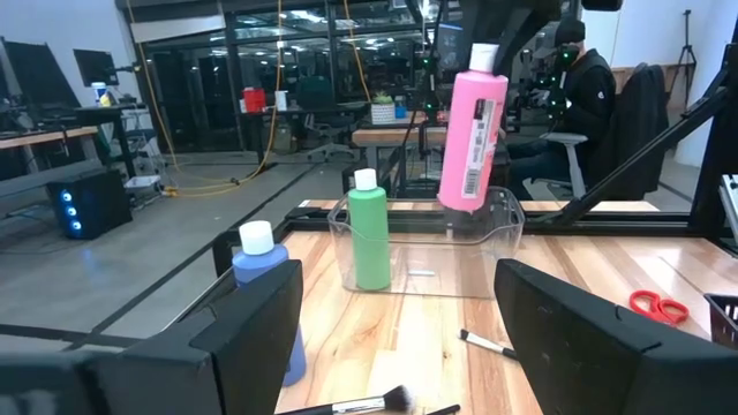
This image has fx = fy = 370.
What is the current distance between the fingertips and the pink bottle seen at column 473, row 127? 28.1 cm.
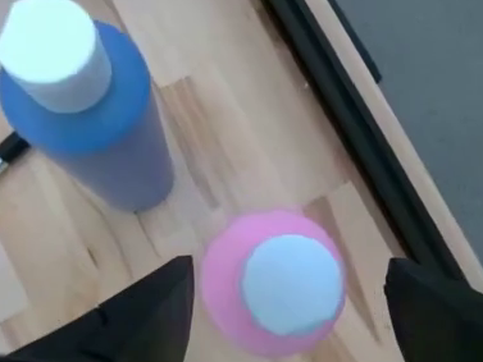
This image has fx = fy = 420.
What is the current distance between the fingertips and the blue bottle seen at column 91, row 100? 8.2 cm.
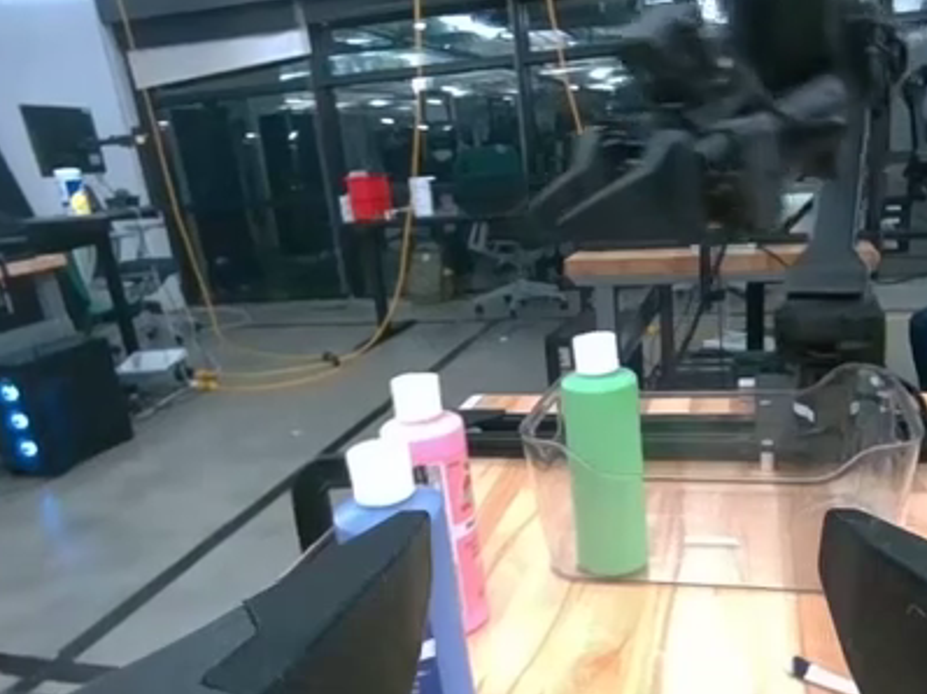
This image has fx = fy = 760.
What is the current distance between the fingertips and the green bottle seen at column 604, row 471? 37.6 cm.
